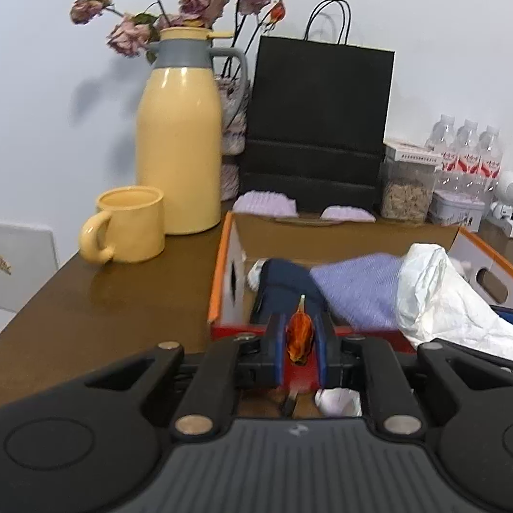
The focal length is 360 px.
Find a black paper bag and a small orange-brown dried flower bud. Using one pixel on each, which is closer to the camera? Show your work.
Black paper bag: pixel (321, 117), depth ≈ 62.4 cm
Small orange-brown dried flower bud: pixel (300, 335), depth ≈ 14.0 cm
Comparison: 14.0 < 62.4
Closer: small orange-brown dried flower bud
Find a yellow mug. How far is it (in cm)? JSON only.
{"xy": [127, 224], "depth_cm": 40.8}
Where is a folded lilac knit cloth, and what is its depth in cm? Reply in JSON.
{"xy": [358, 289], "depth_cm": 34.8}
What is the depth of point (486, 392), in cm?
6.4
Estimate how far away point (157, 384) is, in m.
0.077
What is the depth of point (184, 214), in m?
0.511
